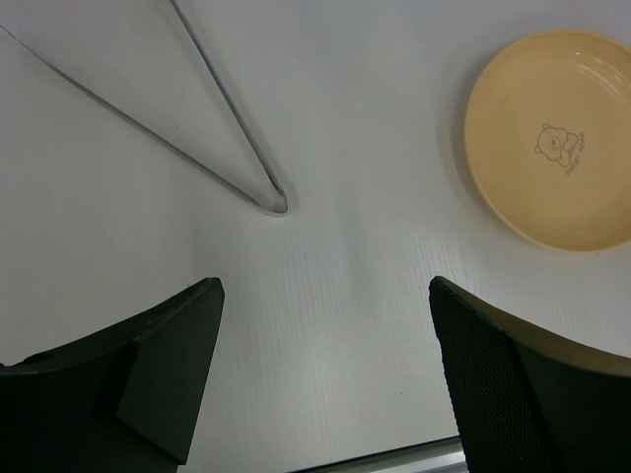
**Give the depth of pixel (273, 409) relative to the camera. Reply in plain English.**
It's 0.318 m away.

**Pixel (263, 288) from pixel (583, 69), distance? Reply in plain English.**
About 0.353 m, straight-line.

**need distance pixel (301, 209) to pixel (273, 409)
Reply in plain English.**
I'd say 0.169 m.

